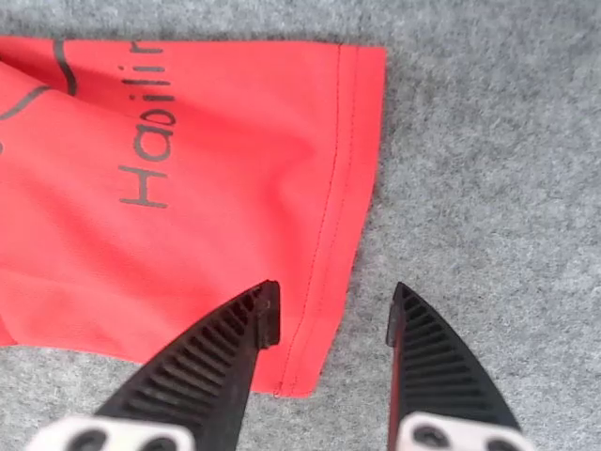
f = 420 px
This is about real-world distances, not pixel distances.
The estimated distance from point (234, 247) to point (499, 165) is 11.6 cm.
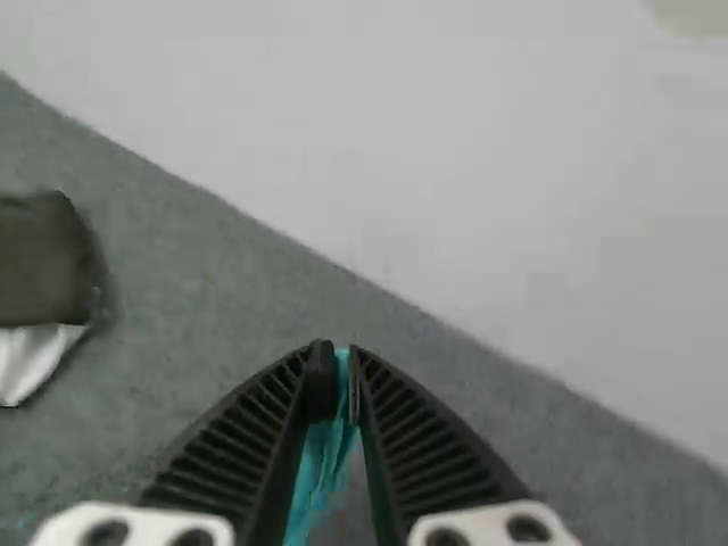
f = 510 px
The estimated distance from point (565, 59) to point (395, 189) is 18.2 cm.
